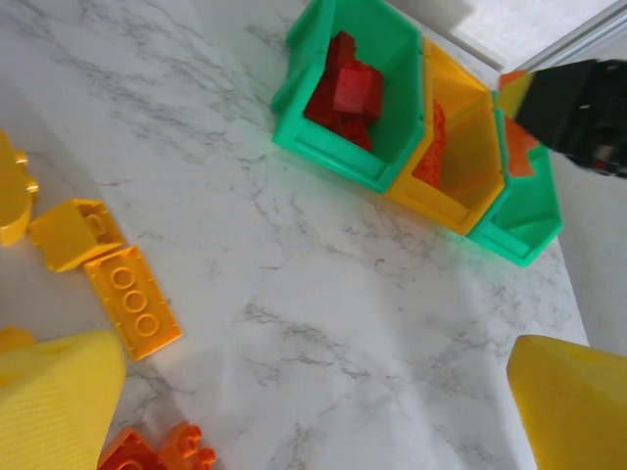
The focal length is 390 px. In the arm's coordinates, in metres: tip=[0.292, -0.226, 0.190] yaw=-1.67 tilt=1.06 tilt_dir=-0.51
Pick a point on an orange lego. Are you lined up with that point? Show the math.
Orange lego: pixel (120, 276)
Where the gripper would land if lowered straight down: (144, 376)
Error right in the image ~ -0.026 m
Error up in the image ~ 0.056 m
Image right, in the arm's axes = (cos(yaw), sin(yaw)) = (cos(-1.67), sin(-1.67)) = (-0.099, -0.995)
Image up, in the arm's axes = (-sin(yaw), cos(yaw)) = (0.995, -0.099)
Move = error right * image right + error up * image up = -0.026 * (-0.099, -0.995) + 0.056 * (0.995, -0.099) = (0.058, 0.020) m
Target = tip + move = (0.292, -0.226) + (0.058, 0.020) = (0.350, -0.206) m
Distance to move = sqrt(0.058**2 + 0.020**2) = 0.061 m
Lined up (within 0.02 m)? 0.061 >= 0.02, so no
